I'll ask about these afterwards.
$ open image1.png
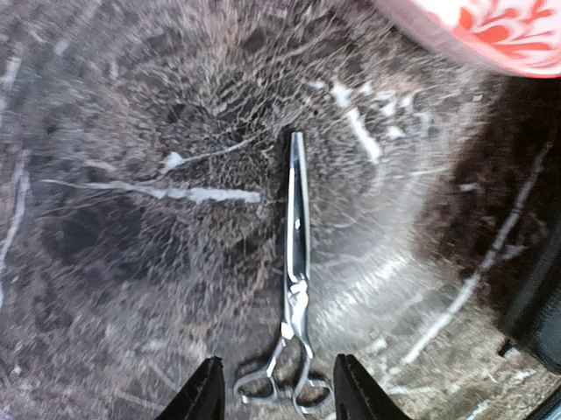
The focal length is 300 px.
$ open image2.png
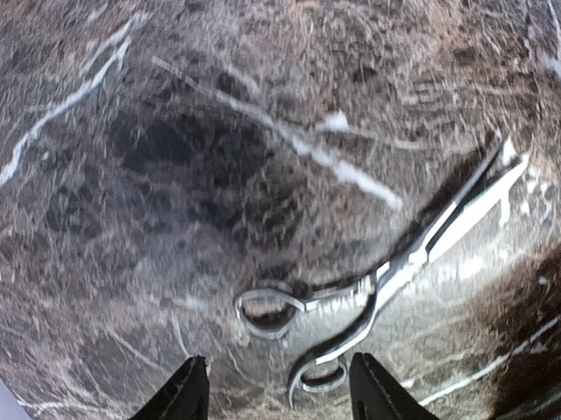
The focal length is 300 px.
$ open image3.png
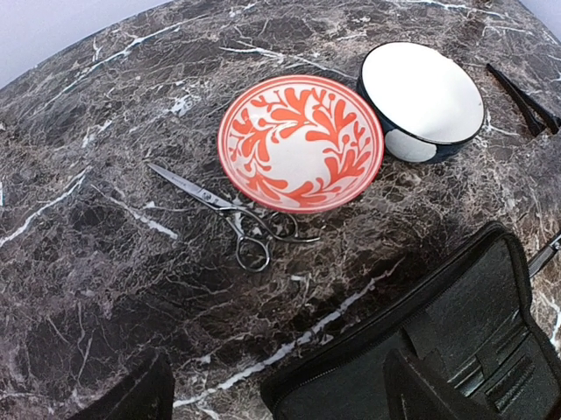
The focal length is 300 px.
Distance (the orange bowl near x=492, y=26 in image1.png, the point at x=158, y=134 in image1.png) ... 162 mm
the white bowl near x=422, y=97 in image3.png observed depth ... 241 mm
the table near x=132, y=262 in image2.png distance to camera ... 129 mm
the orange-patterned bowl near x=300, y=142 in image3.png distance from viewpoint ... 247 mm
